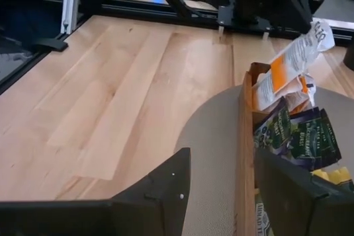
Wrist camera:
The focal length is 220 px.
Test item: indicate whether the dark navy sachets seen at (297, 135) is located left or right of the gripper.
Right.
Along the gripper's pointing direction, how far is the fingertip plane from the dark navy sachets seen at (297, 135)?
105 millimeters.
